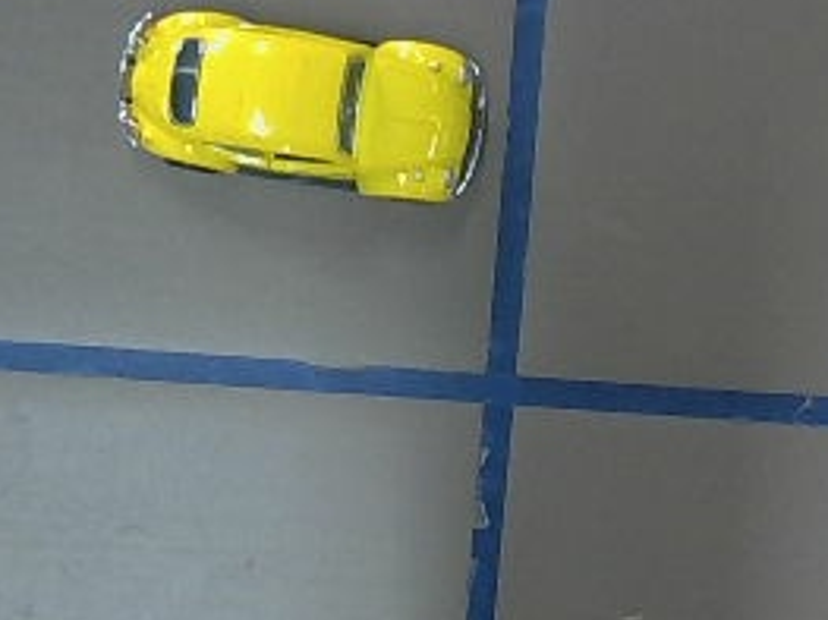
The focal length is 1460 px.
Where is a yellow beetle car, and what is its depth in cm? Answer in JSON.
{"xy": [221, 92], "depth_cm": 44.8}
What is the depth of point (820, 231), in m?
0.483
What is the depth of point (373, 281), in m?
0.486
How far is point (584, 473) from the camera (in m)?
0.492
